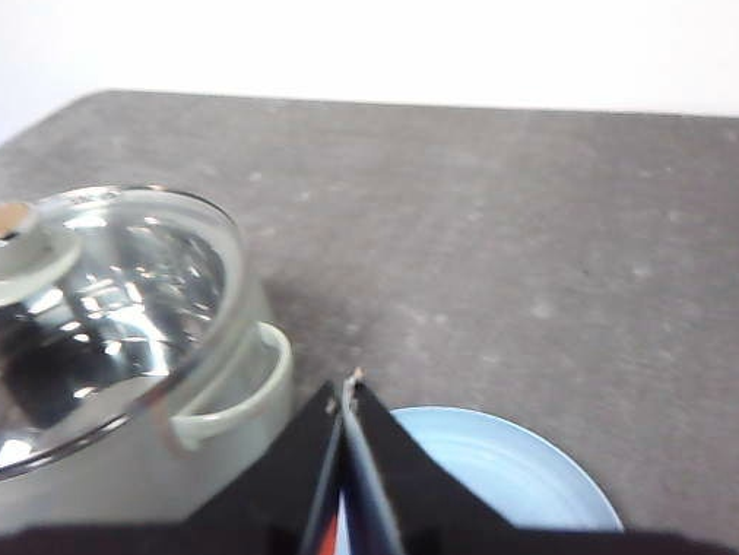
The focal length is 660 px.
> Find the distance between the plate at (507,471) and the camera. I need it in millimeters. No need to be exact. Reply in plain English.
Roughly 397 mm.
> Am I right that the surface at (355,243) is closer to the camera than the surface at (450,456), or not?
no
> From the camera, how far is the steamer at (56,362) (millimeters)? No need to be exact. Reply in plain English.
Depth: 454 mm.
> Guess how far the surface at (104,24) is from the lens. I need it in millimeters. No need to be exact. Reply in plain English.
961 mm from the camera.
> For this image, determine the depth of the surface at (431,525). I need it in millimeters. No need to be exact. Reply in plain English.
Somewhere near 80 mm.
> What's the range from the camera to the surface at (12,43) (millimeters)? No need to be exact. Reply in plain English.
About 1051 mm.
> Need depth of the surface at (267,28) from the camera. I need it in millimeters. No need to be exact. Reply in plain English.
About 860 mm.
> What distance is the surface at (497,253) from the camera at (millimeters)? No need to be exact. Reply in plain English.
It's roughly 570 mm from the lens.
